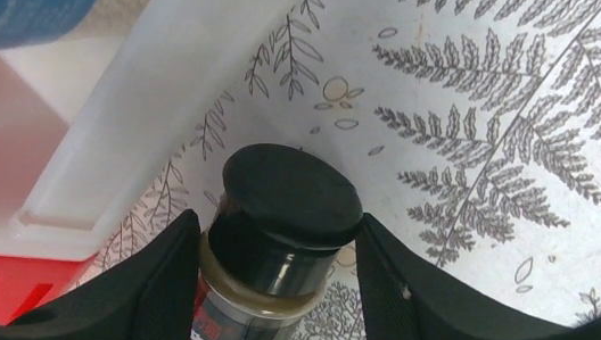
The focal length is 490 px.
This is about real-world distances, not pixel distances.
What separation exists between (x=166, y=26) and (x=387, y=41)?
62 mm

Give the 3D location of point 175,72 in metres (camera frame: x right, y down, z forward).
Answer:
(-0.030, -0.024, 0.117)

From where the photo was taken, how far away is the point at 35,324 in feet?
0.216

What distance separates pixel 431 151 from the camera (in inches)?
5.66

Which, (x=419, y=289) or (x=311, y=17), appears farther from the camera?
(x=311, y=17)

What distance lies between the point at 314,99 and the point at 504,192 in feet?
0.202

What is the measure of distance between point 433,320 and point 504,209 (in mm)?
82

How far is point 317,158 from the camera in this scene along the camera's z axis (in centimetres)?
15.2

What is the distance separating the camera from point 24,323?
69 mm

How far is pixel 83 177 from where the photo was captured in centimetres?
13.3

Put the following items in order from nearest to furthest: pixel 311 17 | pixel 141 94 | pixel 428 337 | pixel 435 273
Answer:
pixel 428 337 < pixel 435 273 < pixel 141 94 < pixel 311 17

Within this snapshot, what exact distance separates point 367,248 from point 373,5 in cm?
6.6

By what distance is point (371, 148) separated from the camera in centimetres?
14.9

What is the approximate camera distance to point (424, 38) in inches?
5.26

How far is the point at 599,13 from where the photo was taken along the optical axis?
0.391 ft

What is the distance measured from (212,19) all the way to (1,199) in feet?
0.275

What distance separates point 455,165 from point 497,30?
3.9 centimetres

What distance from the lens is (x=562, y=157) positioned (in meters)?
0.133

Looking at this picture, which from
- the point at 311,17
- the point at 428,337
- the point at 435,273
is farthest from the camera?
the point at 311,17

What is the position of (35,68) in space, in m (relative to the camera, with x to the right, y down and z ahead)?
(-0.096, -0.037, 0.174)

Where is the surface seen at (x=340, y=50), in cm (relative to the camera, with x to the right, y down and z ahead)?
(1.2, -3.5, 14.2)

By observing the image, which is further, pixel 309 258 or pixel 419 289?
pixel 309 258

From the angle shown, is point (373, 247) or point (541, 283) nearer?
point (373, 247)
